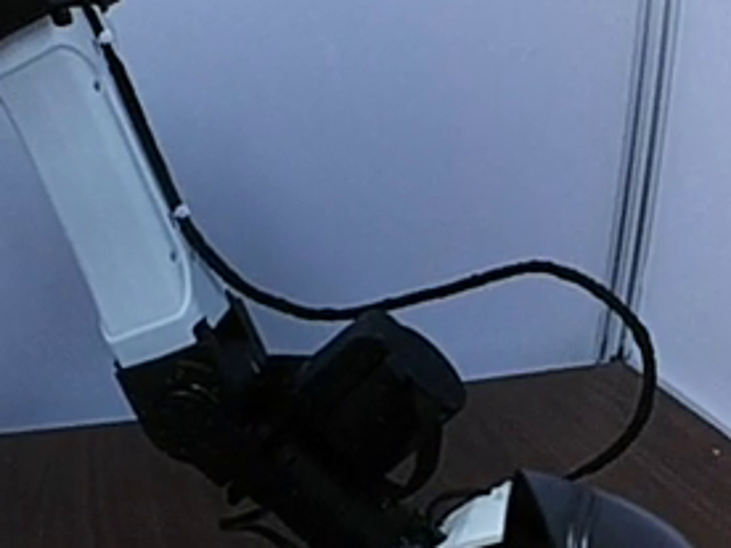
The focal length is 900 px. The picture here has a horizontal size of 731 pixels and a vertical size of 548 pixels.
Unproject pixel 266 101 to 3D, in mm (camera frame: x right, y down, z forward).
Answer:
(-89, -153, 790)

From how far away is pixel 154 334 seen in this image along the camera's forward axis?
1.446 ft

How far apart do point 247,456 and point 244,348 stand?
5.8 centimetres

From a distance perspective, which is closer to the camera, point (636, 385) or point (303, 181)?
point (303, 181)

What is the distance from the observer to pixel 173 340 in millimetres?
440

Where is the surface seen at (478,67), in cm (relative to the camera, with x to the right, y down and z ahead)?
(10.8, -20.0, 85.2)

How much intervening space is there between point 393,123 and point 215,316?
0.431 m

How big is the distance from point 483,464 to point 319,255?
255mm

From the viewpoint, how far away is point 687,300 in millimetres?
898

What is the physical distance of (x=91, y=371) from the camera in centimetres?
81.0

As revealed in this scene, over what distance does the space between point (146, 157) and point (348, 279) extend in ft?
1.481

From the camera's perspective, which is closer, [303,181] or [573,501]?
[573,501]

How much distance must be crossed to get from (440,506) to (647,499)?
0.573ft

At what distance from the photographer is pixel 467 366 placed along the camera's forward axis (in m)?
0.954

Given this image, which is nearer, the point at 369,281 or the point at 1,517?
the point at 1,517

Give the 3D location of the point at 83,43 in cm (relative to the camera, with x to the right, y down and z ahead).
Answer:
(-13.6, -11.2, 41.0)

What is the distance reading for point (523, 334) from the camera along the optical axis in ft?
3.159

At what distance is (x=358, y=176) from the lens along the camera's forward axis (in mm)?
845

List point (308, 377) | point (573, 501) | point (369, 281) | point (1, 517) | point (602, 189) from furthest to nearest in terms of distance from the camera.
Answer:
point (602, 189), point (369, 281), point (1, 517), point (308, 377), point (573, 501)

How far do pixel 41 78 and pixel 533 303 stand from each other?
653 mm

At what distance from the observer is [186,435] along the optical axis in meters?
0.450

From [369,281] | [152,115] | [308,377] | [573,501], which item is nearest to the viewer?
[573,501]

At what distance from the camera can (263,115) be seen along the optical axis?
0.793 m
